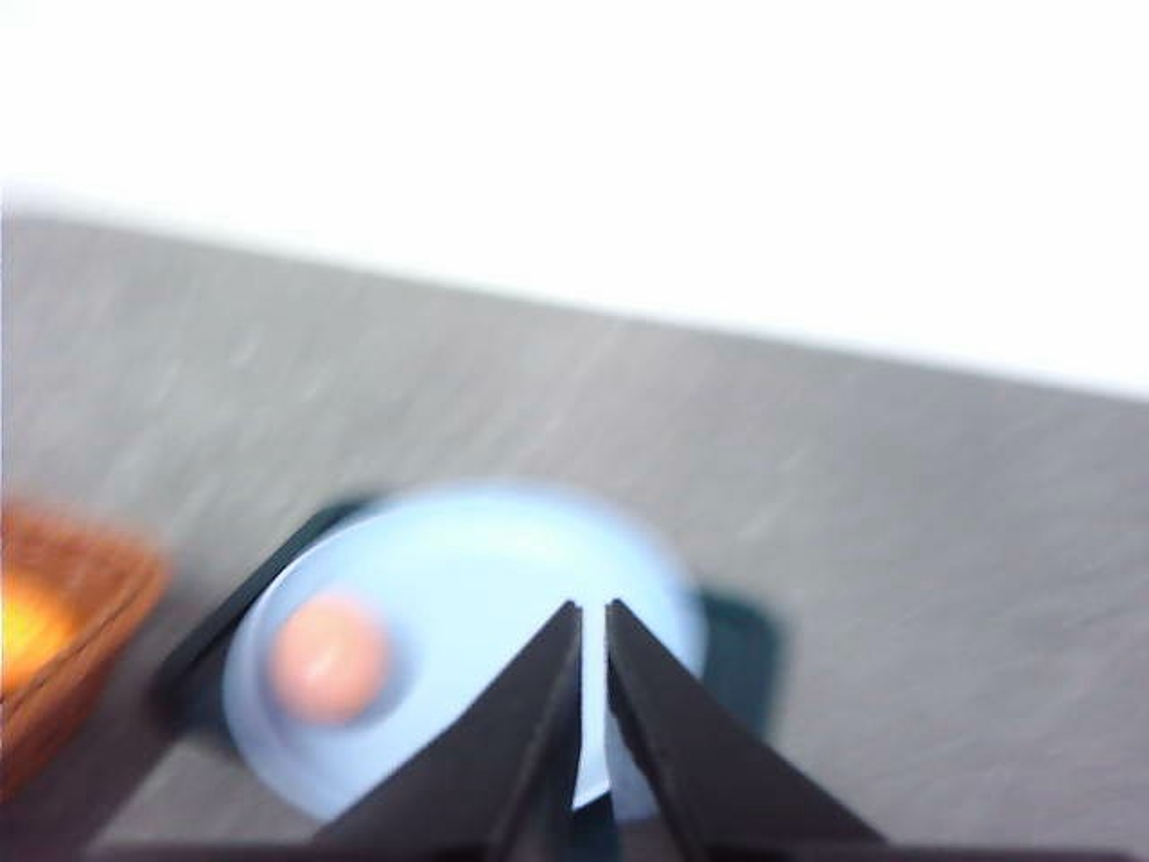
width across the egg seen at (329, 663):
50 millimeters
